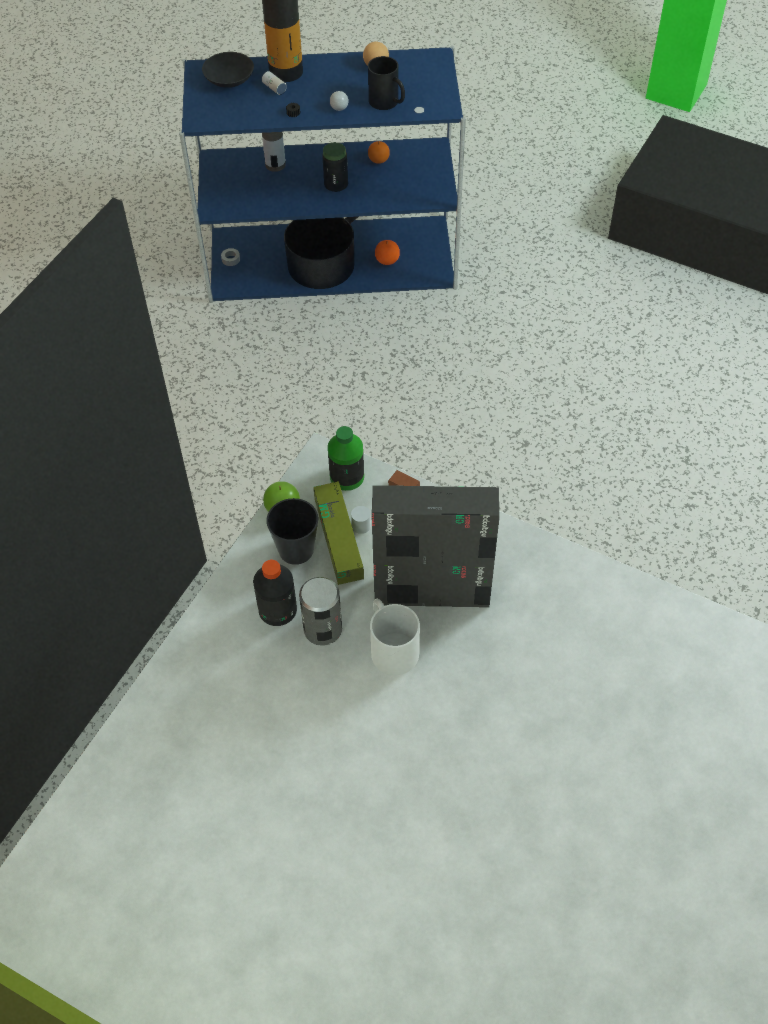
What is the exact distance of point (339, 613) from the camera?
2.091 meters

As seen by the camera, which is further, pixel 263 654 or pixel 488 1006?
pixel 263 654

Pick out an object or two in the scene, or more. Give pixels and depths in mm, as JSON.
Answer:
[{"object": "cup", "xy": [295, 526], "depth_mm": 2246}, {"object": "cylinder", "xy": [361, 519], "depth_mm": 2240}]

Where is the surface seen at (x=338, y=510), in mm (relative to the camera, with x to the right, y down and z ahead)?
(-81, -3, 2249)

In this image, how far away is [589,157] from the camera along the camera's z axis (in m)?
3.950

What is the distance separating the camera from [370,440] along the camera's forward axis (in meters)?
3.320

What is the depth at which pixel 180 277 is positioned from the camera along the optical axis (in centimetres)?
367.1

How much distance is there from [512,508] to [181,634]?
4.110ft

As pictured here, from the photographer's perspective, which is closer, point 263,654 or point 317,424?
point 263,654

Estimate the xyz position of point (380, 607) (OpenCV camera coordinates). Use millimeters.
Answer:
(-6, 158, 2084)

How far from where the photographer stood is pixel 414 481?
2303mm

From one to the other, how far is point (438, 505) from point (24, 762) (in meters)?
1.218

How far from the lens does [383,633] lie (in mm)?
2136

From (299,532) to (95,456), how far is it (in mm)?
460

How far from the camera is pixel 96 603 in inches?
105.06

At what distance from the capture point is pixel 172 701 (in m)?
2.083

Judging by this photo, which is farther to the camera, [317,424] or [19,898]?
[317,424]

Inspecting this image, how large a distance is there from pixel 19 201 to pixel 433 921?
2797 mm
